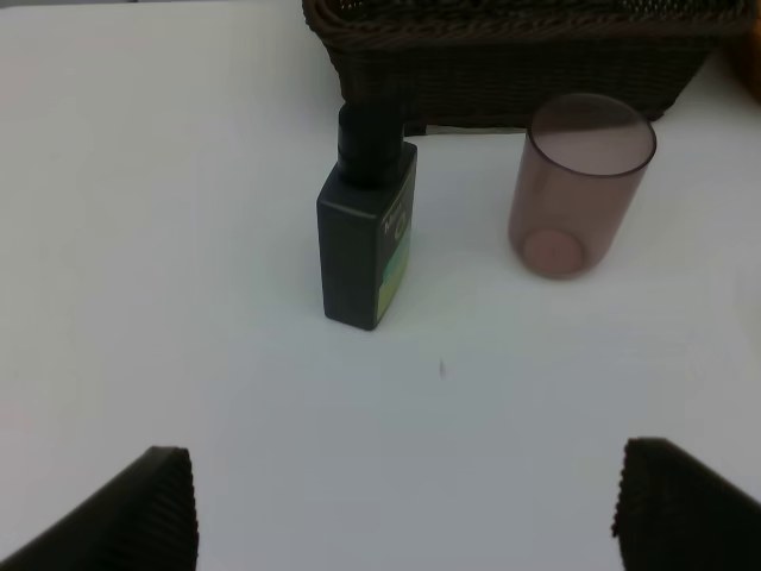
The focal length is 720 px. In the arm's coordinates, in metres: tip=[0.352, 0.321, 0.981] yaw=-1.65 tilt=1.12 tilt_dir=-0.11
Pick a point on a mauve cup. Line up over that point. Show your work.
Mauve cup: at (578, 184)
Going straight down, the gripper lands: below the picture
Error right in the picture ~ 0.106 m
Error up in the picture ~ 0.228 m
Picture right, in the arm's axes = (cos(yaw), sin(yaw)) = (cos(-1.65), sin(-1.65)) = (-0.079, -0.997)
Picture up, in the arm's axes = (-sin(yaw), cos(yaw)) = (0.997, -0.079)
Move = error right * picture right + error up * picture up = 0.106 * (-0.079, -0.997) + 0.228 * (0.997, -0.079) = (0.219, -0.124) m
Target = tip + move = (0.352, 0.321) + (0.219, -0.124) = (0.571, 0.197) m
Length of the move = sqrt(0.219**2 + (-0.124)**2) = 0.252 m
Lined up before moving (within 0.02 m)? 0.252 >= 0.02, so no
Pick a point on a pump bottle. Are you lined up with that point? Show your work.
Pump bottle: at (365, 232)
Going straight down, the gripper lands: below the picture
Error right in the picture ~ -0.005 m
Error up in the picture ~ 0.189 m
Picture right, in the arm's axes = (cos(yaw), sin(yaw)) = (cos(-1.65), sin(-1.65)) = (-0.079, -0.997)
Picture up, in the arm's axes = (-sin(yaw), cos(yaw)) = (0.997, -0.079)
Move = error right * picture right + error up * picture up = -0.005 * (-0.079, -0.997) + 0.189 * (0.997, -0.079) = (0.189, -0.010) m
Target = tip + move = (0.352, 0.321) + (0.189, -0.010) = (0.541, 0.311) m
Length of the move = sqrt(0.189**2 + (-0.010)**2) = 0.189 m
Lined up (within 0.02 m)? 0.189 >= 0.02, so no
